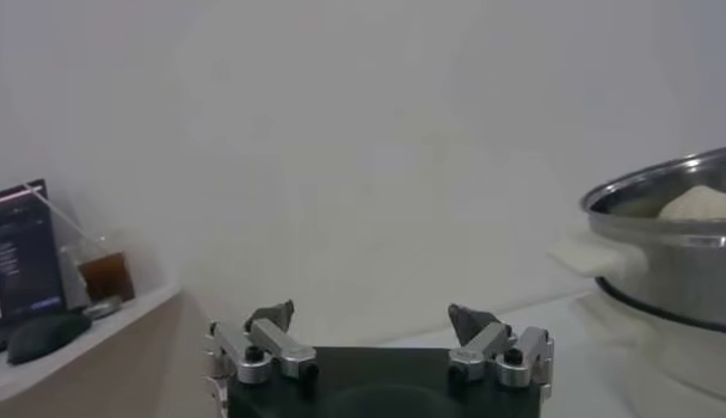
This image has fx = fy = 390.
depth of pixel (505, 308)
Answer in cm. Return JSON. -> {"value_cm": 69.2}
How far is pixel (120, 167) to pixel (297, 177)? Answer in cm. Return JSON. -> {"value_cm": 33.0}
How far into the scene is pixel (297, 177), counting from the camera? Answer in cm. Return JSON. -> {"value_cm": 68.8}
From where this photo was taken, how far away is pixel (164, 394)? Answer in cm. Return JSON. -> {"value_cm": 75.5}
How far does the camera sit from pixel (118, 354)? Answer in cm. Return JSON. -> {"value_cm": 74.6}
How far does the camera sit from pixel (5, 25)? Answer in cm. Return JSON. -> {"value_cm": 69.2}
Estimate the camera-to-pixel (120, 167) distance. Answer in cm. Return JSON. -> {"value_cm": 70.7}
